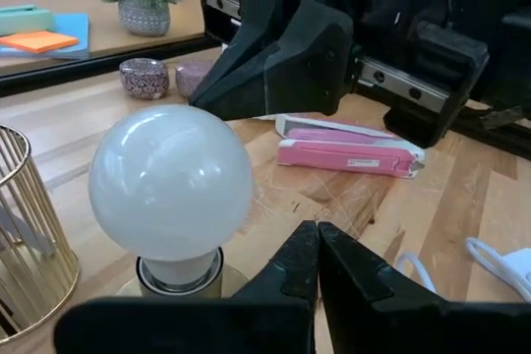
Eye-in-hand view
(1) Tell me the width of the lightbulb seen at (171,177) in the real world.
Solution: 5.3 centimeters
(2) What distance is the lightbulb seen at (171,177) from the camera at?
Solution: 9.7 centimeters
